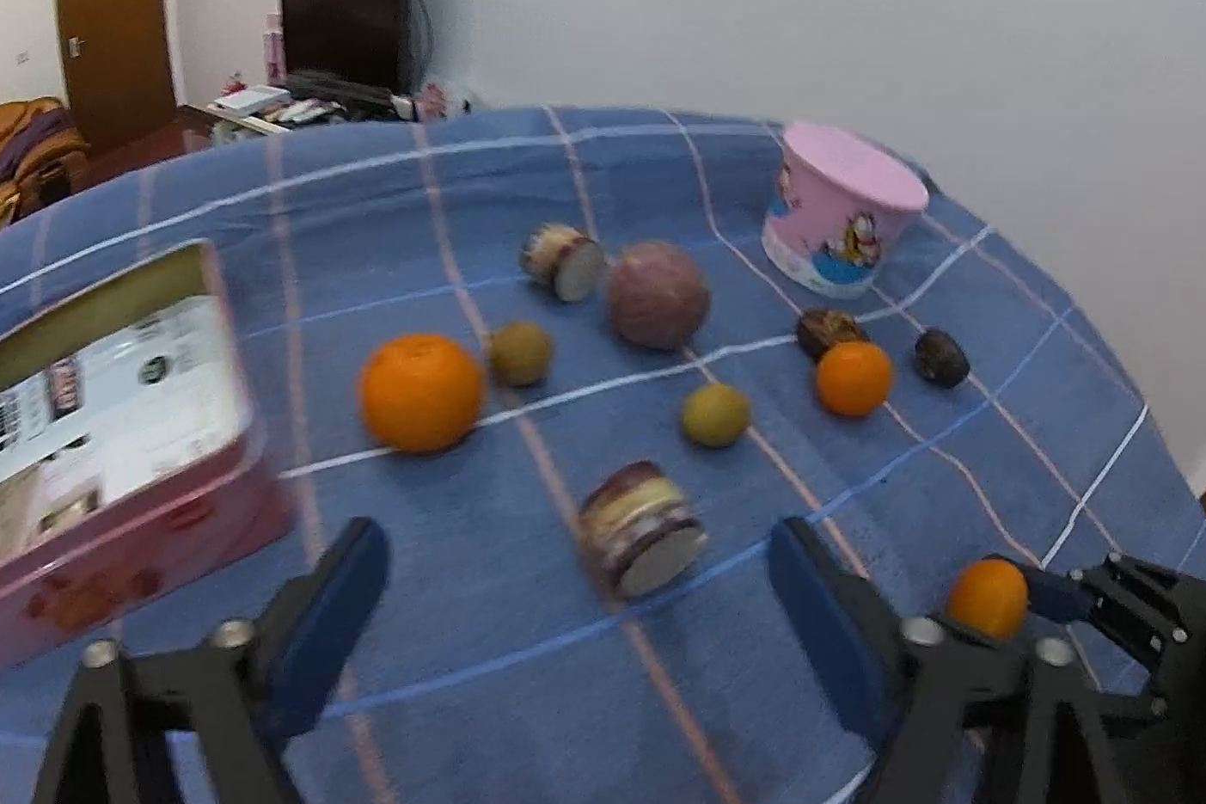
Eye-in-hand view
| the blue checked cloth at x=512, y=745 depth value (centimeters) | 12.2 |
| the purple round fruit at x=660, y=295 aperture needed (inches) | 1.8 |
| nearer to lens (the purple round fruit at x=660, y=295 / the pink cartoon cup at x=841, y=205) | purple round fruit |
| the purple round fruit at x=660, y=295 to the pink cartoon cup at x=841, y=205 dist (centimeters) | 13.8 |
